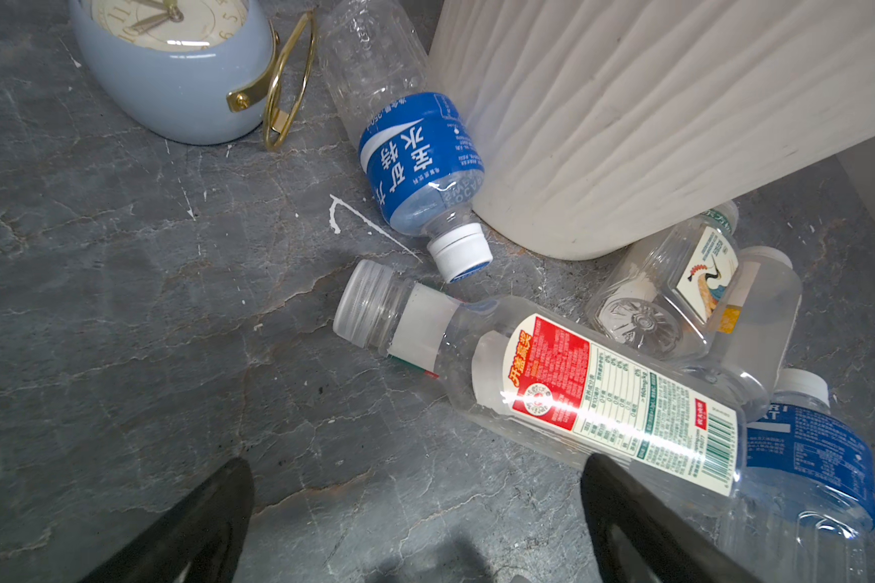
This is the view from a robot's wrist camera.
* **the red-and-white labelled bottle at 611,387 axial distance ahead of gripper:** 6 cm
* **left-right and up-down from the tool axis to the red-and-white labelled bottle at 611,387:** right 9 cm, down 2 cm
